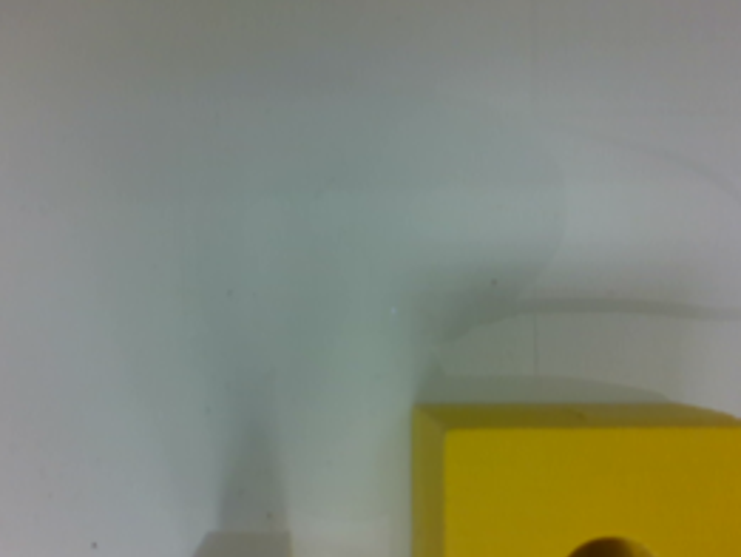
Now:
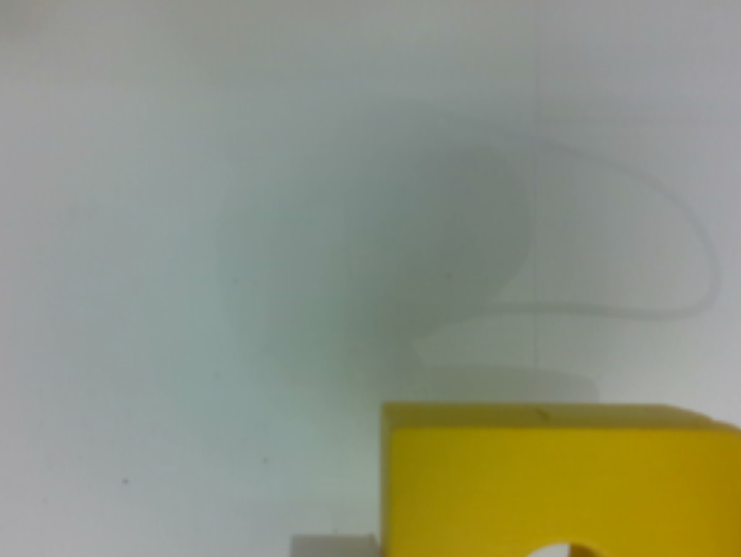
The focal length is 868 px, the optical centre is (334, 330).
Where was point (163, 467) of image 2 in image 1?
[150, 529]
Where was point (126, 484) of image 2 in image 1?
[104, 551]
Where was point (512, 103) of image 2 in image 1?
[577, 72]
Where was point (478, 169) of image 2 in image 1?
[536, 153]
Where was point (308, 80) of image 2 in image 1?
[324, 46]
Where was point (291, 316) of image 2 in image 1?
[307, 339]
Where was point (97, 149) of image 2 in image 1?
[63, 134]
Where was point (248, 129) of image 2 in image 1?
[251, 107]
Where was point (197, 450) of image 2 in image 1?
[192, 507]
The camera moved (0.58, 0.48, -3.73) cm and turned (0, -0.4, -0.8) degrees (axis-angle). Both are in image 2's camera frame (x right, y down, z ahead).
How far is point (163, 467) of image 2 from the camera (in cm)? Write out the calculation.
Same point in image 1: (150, 529)
Lens distortion: small
With the camera's turn undone = (150, 529) rotated by (0, 0.4, 0.8) degrees = (154, 526)
Parallax in y = 526 - 467 = 59 px
Pixels from centre = 526 - 330 = 196 px
Depth = (focal length * move down - pixels from centre * move ahead) / parallax = (868 * 0.48 - 196 * (-3.73)) / 59 = (416.64 - (-731.08)) / 59 = 1147.72 / 59 = 19.5 cm
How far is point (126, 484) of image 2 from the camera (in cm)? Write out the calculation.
Same point in image 1: (104, 551)
Lens distortion: small
With the camera's turn undone = (104, 551) rotated by (0, 0.4, 0.8) degrees = (107, 547)
Parallax in y = 547 - 484 = 63 px
Pixels from centre = 547 - 330 = 217 px
Depth = (focal length * move down - pixels from centre * move ahead) / parallax = (868 * 0.48 - 217 * (-3.73)) / 63 = (416.64 - (-809.41)) / 63 = 1226.05 / 63 = 19.5 cm
